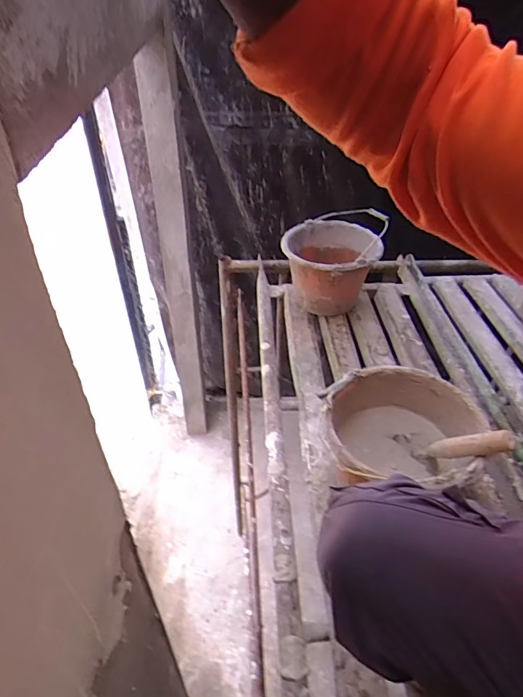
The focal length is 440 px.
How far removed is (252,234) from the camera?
8.950 feet

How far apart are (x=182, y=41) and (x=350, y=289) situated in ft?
5.52

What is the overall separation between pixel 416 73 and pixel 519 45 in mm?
67

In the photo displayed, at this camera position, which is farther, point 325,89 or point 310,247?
point 310,247

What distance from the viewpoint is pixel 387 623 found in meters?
0.39

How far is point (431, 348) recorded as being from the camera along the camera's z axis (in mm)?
1204

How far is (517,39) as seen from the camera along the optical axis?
260 mm

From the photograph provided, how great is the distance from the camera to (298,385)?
109.2cm

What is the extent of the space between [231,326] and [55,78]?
3.913 ft

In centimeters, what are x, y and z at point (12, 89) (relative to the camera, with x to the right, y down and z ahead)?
(-25.6, -26.7, 45.8)

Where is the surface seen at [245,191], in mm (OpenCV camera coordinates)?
(-91, -907, 2571)

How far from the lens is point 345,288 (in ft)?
4.11

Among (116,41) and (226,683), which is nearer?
(116,41)

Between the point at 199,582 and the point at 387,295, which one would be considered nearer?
the point at 387,295

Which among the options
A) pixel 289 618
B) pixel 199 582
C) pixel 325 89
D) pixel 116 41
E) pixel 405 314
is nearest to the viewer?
pixel 325 89

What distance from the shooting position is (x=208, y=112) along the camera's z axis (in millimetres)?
2363

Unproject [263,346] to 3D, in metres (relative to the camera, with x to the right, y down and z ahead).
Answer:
(0.006, -0.006, 1.191)

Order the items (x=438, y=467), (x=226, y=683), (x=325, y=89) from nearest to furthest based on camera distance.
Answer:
(x=325, y=89) → (x=438, y=467) → (x=226, y=683)

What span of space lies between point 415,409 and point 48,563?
2.175 ft

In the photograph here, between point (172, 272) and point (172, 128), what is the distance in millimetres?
720

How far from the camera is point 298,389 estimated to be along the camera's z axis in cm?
107.6

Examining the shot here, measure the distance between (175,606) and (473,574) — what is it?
242.2 centimetres

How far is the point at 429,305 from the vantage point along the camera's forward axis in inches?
54.13
